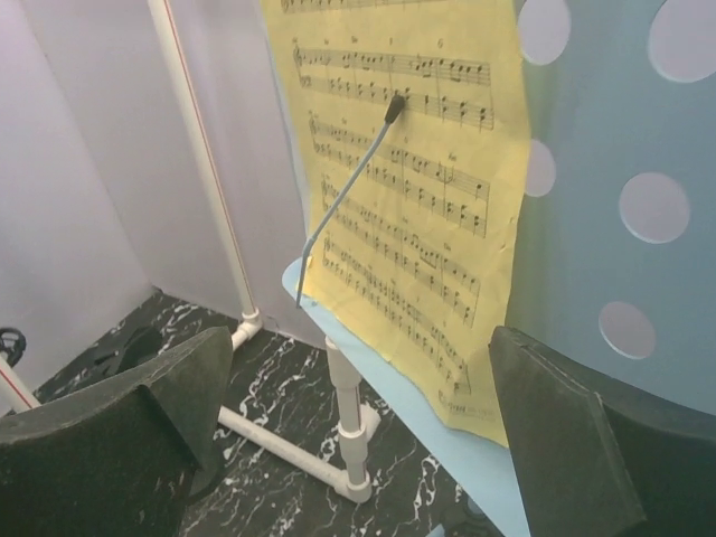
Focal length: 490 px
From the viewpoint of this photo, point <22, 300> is 90.2 cm away.
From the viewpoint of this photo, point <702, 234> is 12.1 cm away.
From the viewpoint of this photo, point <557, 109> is 14.5 cm away.
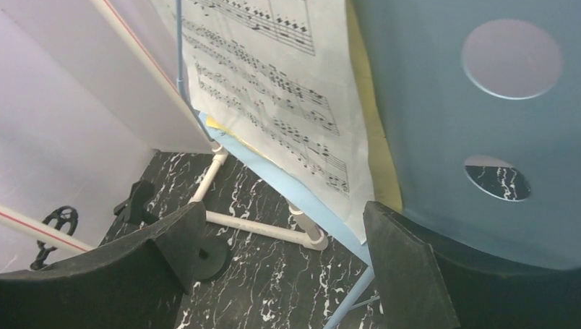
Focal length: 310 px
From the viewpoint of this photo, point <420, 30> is 7.8 cm away.
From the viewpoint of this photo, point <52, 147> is 80.9 cm away.
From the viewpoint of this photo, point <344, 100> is 11.8 cm away.
